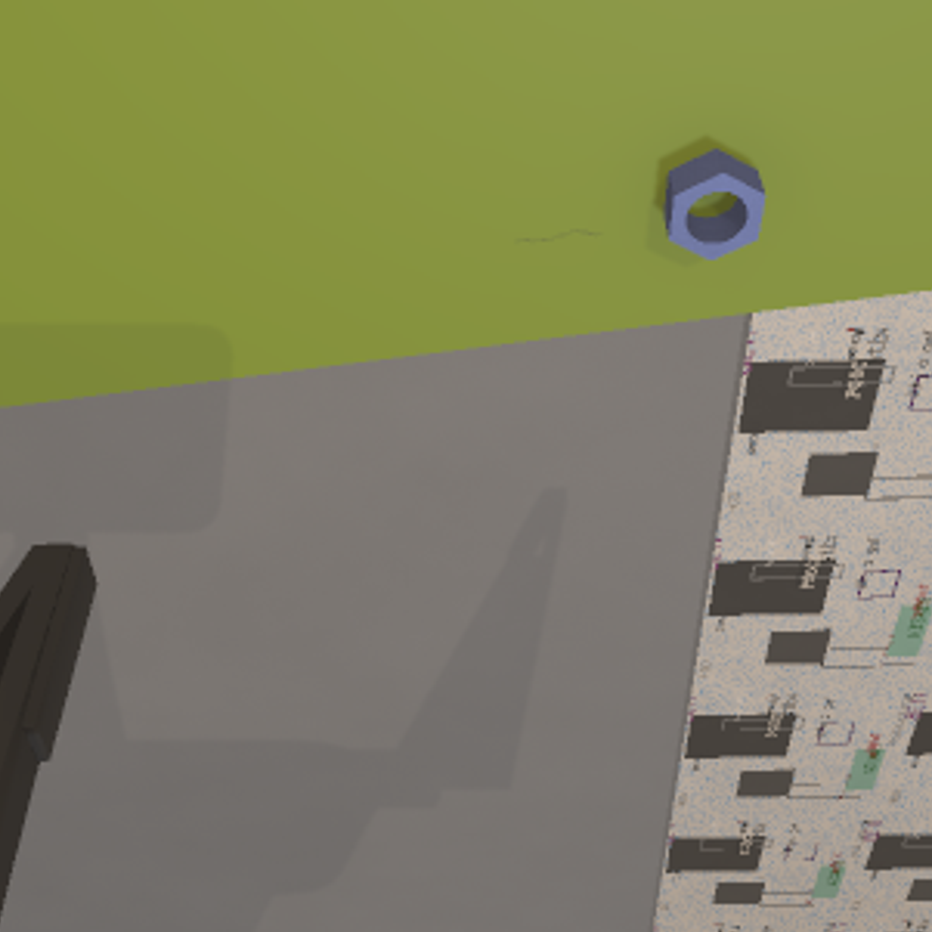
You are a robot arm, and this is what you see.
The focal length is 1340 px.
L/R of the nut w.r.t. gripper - right
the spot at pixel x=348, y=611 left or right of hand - left
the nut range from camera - 24.5 centimetres
